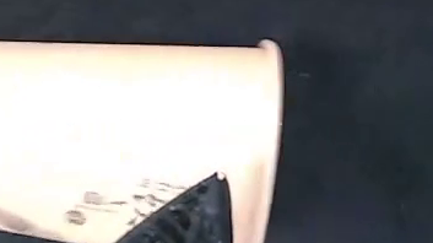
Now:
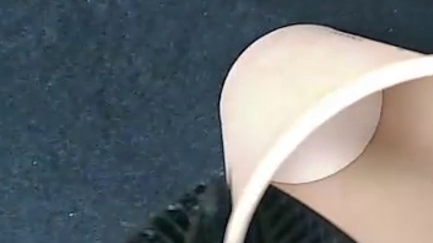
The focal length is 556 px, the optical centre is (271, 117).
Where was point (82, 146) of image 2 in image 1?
hidden
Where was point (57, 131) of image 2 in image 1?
hidden
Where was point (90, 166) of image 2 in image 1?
hidden
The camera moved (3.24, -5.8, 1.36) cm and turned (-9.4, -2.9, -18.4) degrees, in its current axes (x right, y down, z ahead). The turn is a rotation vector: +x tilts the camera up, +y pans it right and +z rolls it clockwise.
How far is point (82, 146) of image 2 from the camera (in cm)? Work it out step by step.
Same point in image 1: hidden, so can't triangulate
Depth by eye ≈ 18.6 cm
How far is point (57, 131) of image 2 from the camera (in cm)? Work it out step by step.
Same point in image 1: hidden, so can't triangulate
Depth by eye ≈ 18.3 cm
